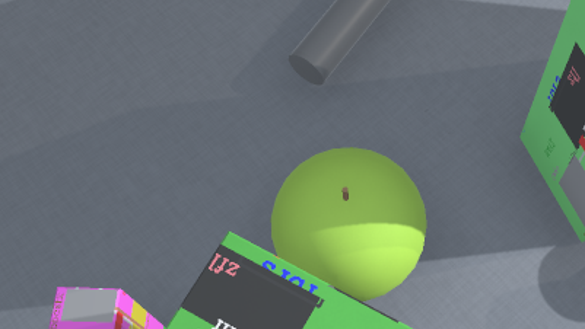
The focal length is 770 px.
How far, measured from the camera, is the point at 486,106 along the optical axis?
431 millimetres

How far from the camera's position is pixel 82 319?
31.5cm

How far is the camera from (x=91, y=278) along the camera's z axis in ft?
1.357

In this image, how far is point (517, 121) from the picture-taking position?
0.425 m

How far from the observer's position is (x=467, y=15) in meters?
0.458

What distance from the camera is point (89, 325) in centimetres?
31.4

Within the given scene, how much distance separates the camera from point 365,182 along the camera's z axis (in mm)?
346
